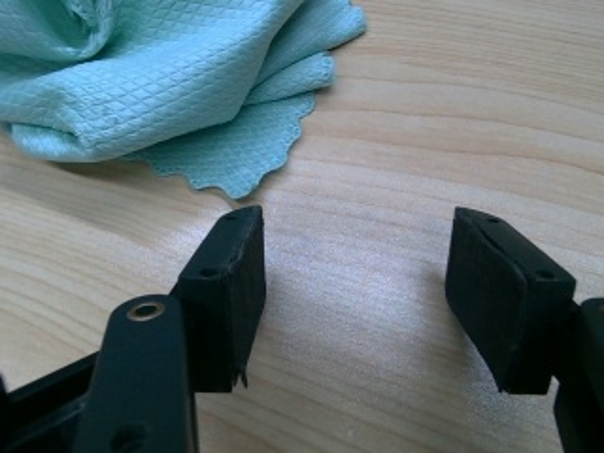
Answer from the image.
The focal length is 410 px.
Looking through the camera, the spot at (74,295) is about 0.110 m away.
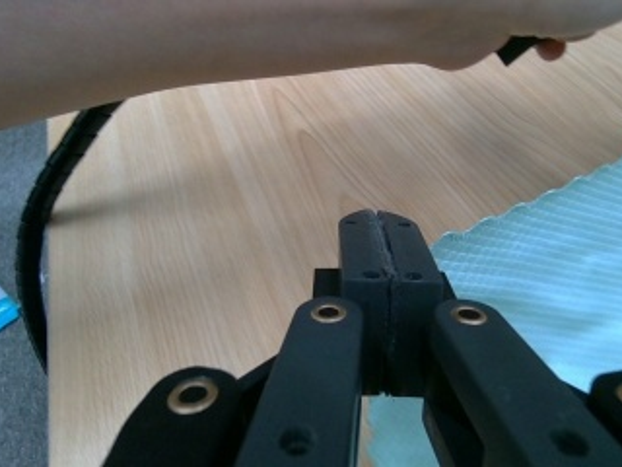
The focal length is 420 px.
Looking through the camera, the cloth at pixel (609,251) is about 0.182 m away.
